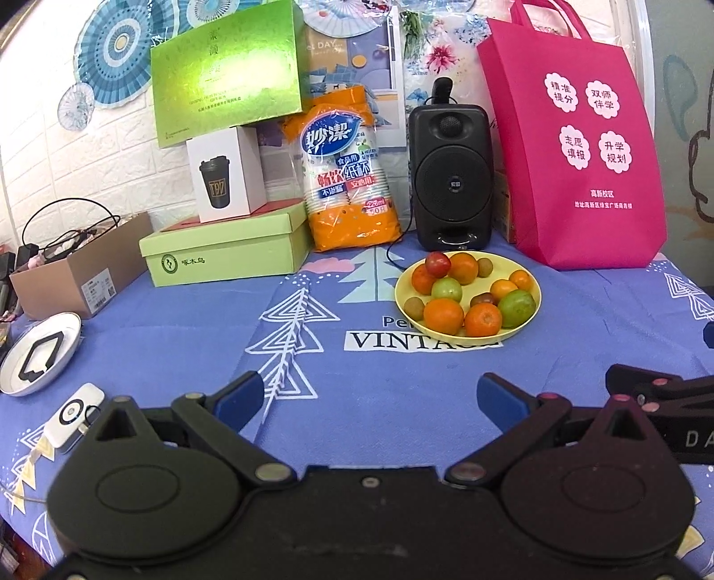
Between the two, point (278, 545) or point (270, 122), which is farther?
point (270, 122)

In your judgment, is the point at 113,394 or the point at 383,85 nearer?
the point at 113,394

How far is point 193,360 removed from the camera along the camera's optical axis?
1.124ft

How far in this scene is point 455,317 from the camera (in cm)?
34.6

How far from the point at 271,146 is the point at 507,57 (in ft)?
1.44

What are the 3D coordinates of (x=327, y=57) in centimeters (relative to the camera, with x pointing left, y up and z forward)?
(7.2, 42.0, 47.7)

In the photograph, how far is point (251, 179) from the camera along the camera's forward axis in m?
0.51

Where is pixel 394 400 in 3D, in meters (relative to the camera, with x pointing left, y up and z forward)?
(-0.024, -0.095, 0.288)

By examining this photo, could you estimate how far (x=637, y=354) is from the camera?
28.0 centimetres

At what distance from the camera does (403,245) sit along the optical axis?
1.843 feet

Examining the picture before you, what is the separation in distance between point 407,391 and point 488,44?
1.731 ft

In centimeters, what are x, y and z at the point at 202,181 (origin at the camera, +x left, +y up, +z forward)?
(27.5, 18.7, 47.9)

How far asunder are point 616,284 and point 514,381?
274 mm

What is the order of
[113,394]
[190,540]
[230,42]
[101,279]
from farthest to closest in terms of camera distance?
[101,279], [230,42], [113,394], [190,540]

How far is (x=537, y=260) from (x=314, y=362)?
1.139ft

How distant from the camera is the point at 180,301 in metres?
0.46

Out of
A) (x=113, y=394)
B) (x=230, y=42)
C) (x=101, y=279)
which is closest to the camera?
(x=113, y=394)

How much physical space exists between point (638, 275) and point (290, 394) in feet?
1.77

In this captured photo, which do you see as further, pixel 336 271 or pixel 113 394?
pixel 336 271

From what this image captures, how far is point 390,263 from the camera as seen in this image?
50.4 cm

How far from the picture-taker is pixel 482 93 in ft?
1.65

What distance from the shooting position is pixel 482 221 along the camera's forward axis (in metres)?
0.49

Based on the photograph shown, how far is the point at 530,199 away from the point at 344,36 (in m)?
0.42
